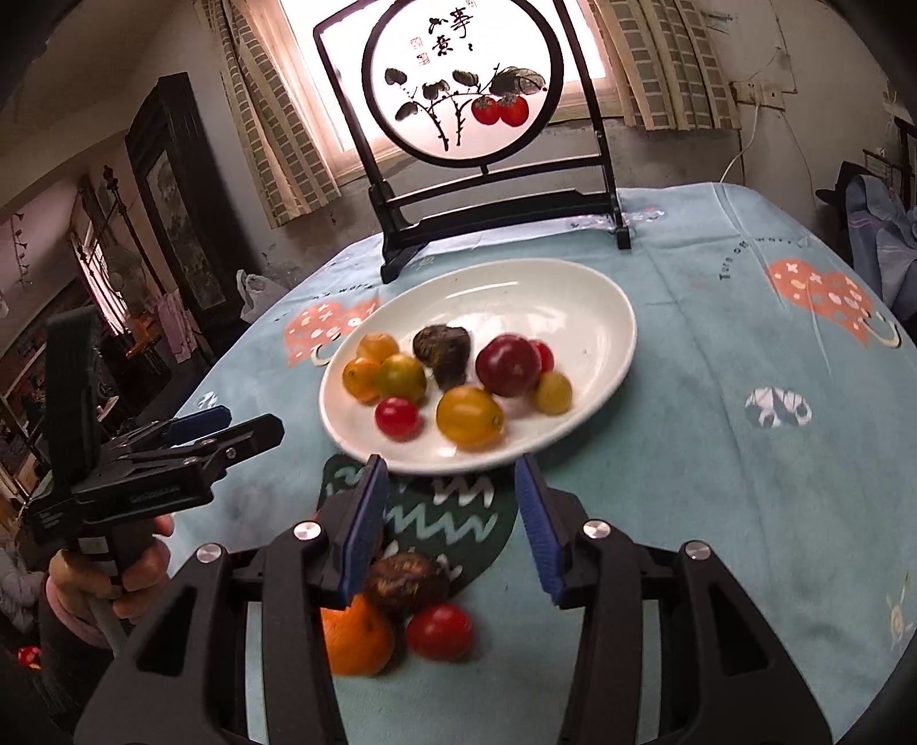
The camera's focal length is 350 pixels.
### Wider than 0.02 m? I mean the dark fruit at (508, 365). Answer yes or no.
yes

### From the camera, how far is the red tomato at (441, 635)? Answer in a sentence.
The depth of the red tomato at (441, 635) is 0.122 m.

### From where this photo was taken, how far away is the dark fruit at (508, 365)? Answer in a sentence.
From where the picture was taken, the dark fruit at (508, 365) is about 0.200 m away.

### how far the dark fruit at (508, 365) from the red tomato at (441, 635)
Answer in a sentence.
Going straight from the dark fruit at (508, 365) to the red tomato at (441, 635) covers 0.146 m.

### how far away is the plate at (565, 304) from the camera in this shot
Answer in a sentence.
The photo places the plate at (565, 304) at a depth of 0.303 m.

